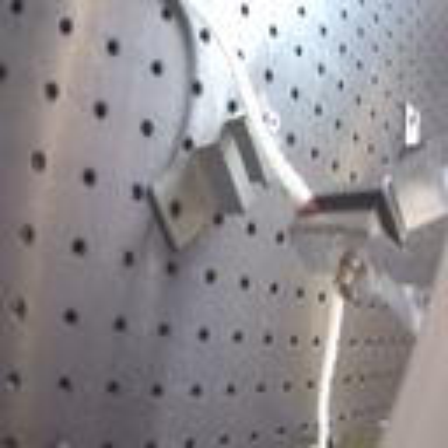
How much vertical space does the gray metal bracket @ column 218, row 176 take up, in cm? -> around 2.8 cm
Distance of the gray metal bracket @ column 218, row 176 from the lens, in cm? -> around 18.3 cm
